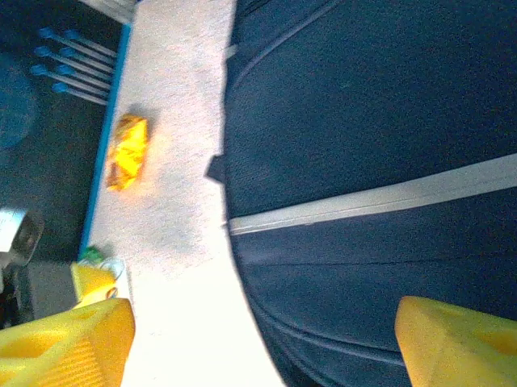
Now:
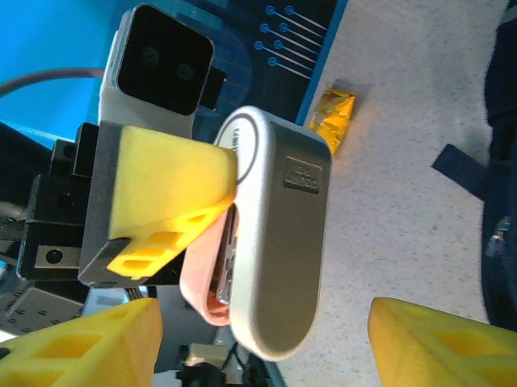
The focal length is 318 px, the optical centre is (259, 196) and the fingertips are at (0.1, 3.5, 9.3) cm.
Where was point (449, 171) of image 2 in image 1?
[219, 177]
